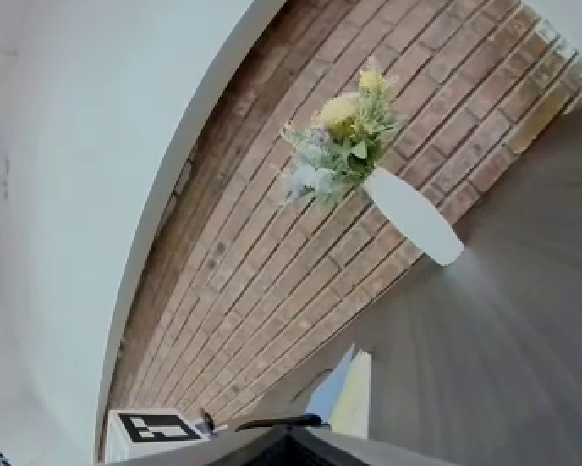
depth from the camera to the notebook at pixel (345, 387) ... 0.35 meters
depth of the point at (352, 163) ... 0.44 meters
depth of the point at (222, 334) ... 0.86 meters
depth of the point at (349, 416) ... 0.28 meters
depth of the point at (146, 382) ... 1.14 meters
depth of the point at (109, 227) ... 0.80 meters
